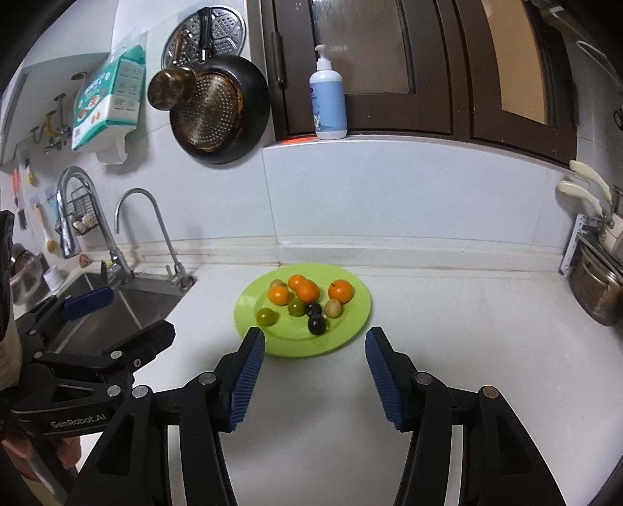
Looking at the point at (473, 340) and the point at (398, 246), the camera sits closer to the point at (473, 340).
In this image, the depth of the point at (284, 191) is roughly 44 cm.
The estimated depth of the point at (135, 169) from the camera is 46 cm.
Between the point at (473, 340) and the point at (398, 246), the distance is 23 cm.
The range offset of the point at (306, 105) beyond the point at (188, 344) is 6 cm.
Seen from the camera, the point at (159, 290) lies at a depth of 51 cm.
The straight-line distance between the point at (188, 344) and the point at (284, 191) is 32 cm.
